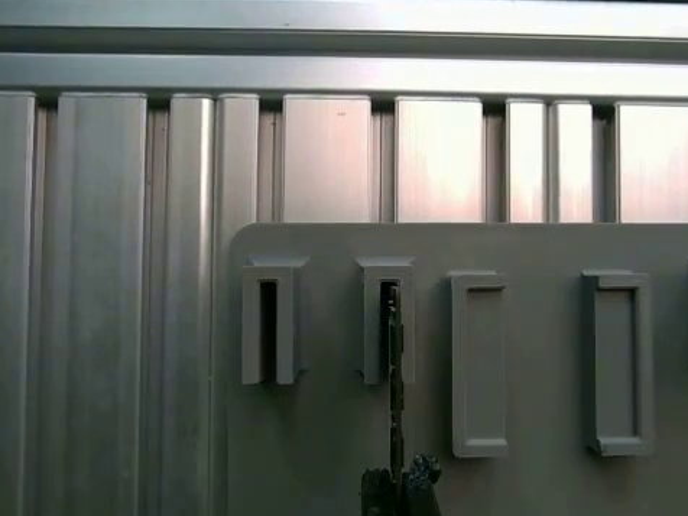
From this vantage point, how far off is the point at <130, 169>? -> 199 millimetres.
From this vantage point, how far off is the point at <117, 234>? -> 198 millimetres.
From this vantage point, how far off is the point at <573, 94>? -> 200 millimetres.
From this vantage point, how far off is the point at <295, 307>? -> 176 millimetres.
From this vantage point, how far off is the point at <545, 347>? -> 191 millimetres.
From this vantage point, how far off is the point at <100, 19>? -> 198 millimetres.
